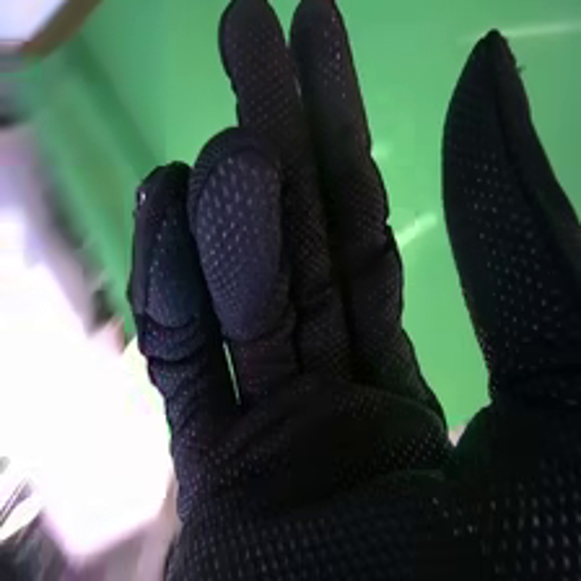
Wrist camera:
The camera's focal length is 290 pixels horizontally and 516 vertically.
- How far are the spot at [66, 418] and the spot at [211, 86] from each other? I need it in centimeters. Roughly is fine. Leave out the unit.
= 305
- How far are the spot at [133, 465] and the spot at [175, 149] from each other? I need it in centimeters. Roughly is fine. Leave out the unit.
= 286
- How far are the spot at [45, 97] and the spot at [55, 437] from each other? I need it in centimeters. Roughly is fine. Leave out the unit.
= 292
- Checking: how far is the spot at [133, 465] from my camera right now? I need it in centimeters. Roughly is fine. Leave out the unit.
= 305
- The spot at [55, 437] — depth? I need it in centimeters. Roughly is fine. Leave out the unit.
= 290
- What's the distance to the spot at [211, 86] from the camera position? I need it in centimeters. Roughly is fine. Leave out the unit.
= 82
